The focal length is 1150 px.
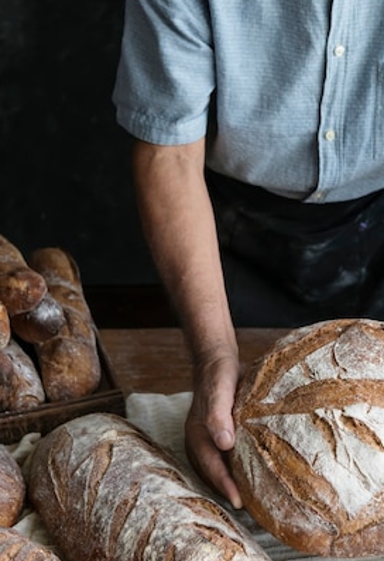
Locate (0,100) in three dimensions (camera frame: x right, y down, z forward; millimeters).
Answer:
(-607, -571, 3657)

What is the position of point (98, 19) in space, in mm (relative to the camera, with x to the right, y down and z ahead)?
(-295, -821, 3593)

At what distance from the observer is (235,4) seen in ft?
6.95

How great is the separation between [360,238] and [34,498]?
3.38ft

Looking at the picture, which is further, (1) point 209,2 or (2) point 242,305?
(2) point 242,305

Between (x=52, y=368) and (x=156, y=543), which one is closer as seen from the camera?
(x=156, y=543)

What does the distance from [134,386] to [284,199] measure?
1.73 ft

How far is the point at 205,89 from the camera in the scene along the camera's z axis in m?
2.18

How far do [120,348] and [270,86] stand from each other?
0.65 meters

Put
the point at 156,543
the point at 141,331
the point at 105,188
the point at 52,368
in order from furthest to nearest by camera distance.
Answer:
the point at 105,188
the point at 141,331
the point at 52,368
the point at 156,543

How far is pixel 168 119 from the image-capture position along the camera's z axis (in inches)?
85.6

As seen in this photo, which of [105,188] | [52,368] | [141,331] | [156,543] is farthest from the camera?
[105,188]

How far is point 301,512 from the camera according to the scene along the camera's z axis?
1691mm

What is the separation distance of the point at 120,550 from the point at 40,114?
2.25 metres

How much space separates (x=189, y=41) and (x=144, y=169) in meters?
0.26

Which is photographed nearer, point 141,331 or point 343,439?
point 343,439

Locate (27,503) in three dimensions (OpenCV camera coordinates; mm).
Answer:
(-269, 366, 1921)

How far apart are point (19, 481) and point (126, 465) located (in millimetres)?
203

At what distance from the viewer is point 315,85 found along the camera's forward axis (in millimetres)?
2180

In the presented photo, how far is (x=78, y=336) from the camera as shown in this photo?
2135mm

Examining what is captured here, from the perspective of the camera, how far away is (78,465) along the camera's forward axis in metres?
1.83

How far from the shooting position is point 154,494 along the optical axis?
173 centimetres

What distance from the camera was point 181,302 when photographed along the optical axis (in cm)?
215
